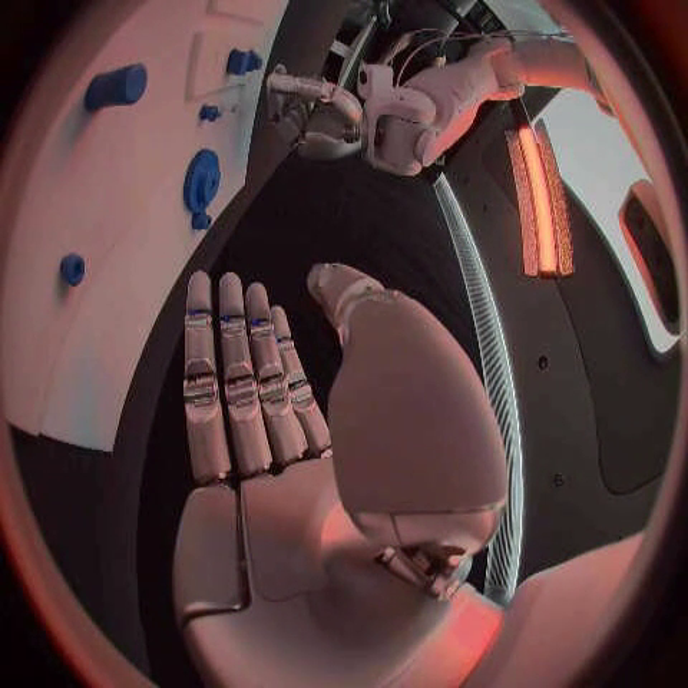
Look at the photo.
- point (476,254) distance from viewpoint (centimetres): 154.1
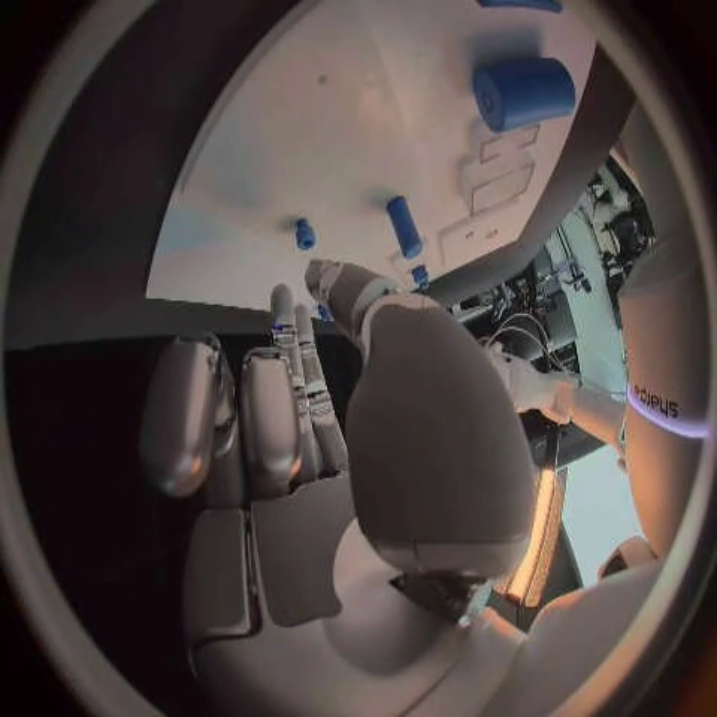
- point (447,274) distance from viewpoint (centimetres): 37.9
